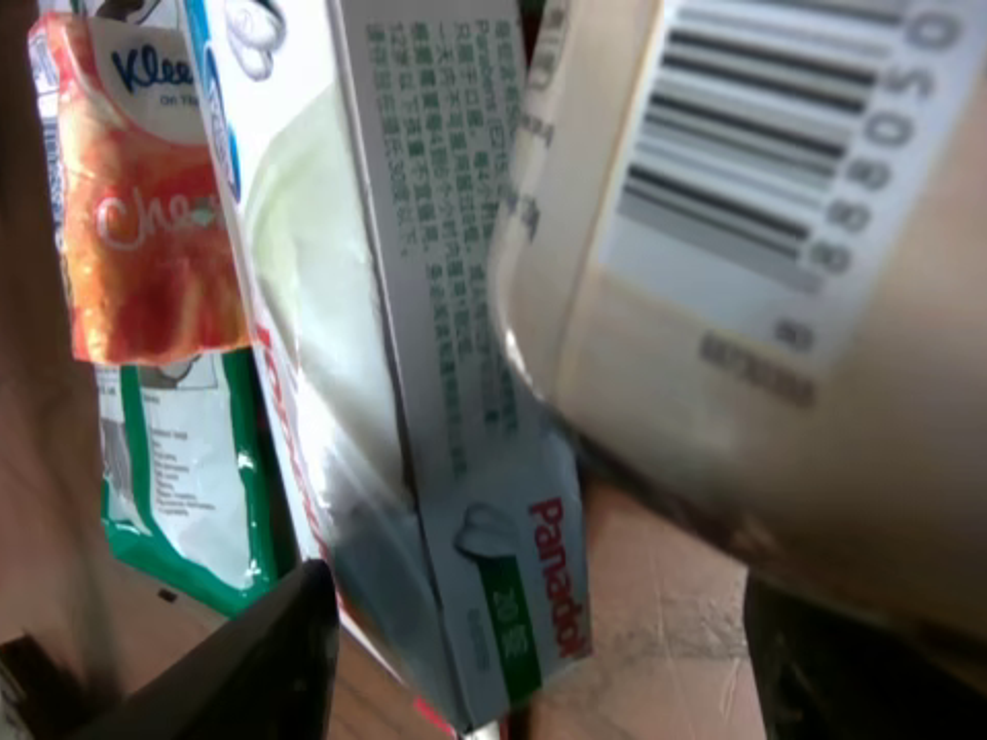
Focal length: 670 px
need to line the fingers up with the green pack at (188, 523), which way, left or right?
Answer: Left
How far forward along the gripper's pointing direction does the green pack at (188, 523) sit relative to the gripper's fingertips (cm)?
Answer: Around 11 centimetres
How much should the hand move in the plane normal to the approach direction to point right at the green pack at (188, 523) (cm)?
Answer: Left: 11 centimetres / down: 7 centimetres
